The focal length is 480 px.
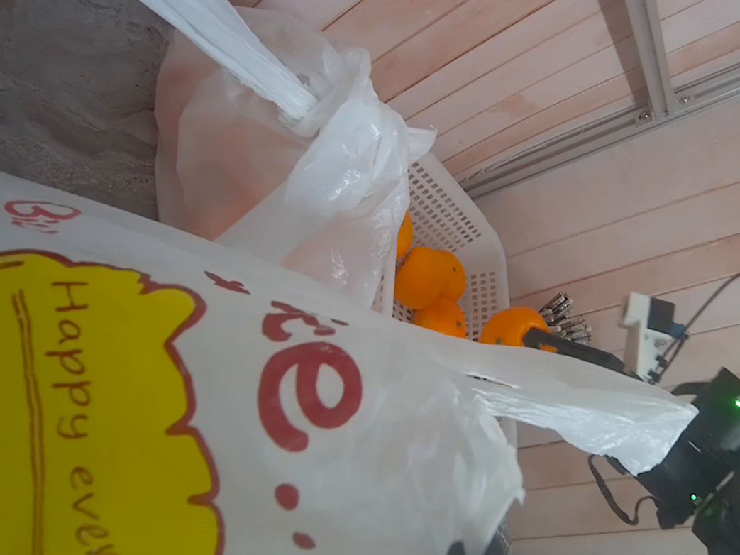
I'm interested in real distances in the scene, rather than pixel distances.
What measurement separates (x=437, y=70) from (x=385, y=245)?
13.40 inches

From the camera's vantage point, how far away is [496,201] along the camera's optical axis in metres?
0.834

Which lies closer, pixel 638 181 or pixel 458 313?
pixel 458 313

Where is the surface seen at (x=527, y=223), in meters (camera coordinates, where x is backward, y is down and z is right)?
(-0.794, -0.087, 0.276)

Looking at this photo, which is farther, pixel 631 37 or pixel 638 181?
pixel 638 181

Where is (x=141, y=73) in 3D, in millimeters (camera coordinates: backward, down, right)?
(-433, -150, -171)

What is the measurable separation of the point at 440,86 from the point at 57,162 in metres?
0.420

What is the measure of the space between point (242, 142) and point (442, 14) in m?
0.298

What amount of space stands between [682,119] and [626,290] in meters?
0.263

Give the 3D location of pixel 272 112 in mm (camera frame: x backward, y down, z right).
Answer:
(-327, -97, -57)

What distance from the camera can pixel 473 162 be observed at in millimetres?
800

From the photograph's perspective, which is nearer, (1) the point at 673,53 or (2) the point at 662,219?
(1) the point at 673,53

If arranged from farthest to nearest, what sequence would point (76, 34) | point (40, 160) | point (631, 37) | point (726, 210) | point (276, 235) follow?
point (726, 210)
point (631, 37)
point (76, 34)
point (40, 160)
point (276, 235)

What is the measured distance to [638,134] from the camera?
2.255ft

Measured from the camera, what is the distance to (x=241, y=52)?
0.252 meters

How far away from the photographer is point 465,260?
674mm

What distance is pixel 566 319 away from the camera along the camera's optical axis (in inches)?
24.72

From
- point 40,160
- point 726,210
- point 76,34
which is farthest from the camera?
point 726,210

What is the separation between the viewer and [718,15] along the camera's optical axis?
1.706 ft

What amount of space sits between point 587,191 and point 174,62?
59.8 cm

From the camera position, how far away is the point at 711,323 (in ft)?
1.971

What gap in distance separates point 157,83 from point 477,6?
1.056 ft

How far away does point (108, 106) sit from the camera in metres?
0.405
